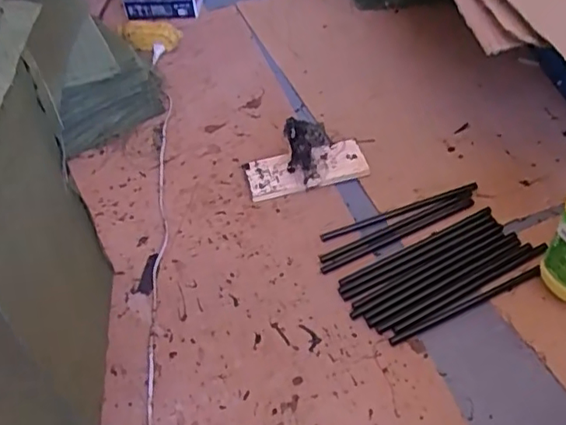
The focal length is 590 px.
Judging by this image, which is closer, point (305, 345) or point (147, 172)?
point (305, 345)

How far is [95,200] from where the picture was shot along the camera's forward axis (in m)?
0.988

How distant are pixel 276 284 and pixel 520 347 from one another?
1.104 ft

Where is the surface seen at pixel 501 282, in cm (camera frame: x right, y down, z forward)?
(30.8, 9.9, 83.0)

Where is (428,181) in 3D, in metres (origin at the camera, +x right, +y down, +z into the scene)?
(0.238, -0.050, 0.963)

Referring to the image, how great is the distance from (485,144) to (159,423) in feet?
2.289

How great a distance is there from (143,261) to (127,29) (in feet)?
2.043

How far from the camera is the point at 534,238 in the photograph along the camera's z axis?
2.876 feet

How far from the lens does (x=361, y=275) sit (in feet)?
2.815

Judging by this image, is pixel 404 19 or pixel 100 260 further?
pixel 404 19

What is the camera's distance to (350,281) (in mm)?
850

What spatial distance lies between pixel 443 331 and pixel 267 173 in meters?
0.384

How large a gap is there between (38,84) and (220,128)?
0.468 meters

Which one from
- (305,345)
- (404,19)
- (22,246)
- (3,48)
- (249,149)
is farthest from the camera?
(404,19)

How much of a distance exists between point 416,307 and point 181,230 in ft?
1.226

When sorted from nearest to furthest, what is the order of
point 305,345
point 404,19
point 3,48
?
1. point 3,48
2. point 305,345
3. point 404,19

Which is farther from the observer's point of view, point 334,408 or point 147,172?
point 147,172

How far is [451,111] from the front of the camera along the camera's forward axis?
1102mm

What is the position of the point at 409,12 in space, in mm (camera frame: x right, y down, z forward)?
(292, -463, 1363)

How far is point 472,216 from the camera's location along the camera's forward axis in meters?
0.917

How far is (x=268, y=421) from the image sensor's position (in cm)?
70.9

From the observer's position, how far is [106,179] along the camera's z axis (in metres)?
1.010

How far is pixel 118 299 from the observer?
85.1 cm
